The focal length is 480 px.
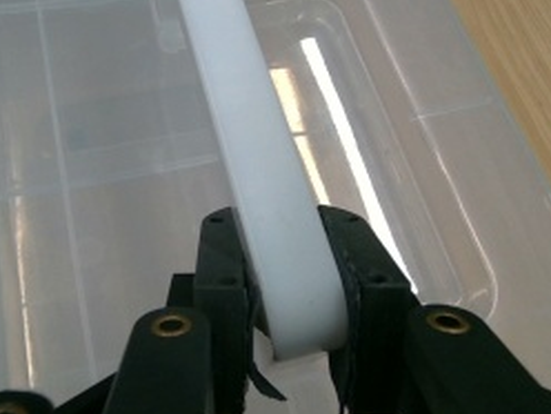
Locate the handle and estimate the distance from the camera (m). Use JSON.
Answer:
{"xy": [258, 168], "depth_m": 0.093}

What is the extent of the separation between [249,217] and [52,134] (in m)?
0.273

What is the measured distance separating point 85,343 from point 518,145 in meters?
0.335

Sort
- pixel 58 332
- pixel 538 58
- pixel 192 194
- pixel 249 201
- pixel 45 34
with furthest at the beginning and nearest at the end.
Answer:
pixel 538 58 > pixel 45 34 > pixel 192 194 > pixel 58 332 > pixel 249 201

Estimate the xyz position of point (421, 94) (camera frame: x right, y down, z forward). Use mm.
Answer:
(111, -86, 381)

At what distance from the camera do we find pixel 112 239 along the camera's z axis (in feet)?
0.966

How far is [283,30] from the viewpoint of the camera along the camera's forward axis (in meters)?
0.383

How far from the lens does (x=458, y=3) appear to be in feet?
1.405

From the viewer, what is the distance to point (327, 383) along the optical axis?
0.932ft

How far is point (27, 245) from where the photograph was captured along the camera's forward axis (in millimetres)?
284

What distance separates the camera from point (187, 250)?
30.0 centimetres

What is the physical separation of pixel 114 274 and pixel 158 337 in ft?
0.778

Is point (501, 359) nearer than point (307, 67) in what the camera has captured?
Yes

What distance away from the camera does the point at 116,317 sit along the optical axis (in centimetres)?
27.8

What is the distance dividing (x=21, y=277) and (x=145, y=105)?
140 millimetres

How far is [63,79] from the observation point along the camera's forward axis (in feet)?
1.084

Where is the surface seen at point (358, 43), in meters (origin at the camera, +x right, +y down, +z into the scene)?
(0.065, -0.130, 0.391)

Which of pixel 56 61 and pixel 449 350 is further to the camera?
pixel 56 61
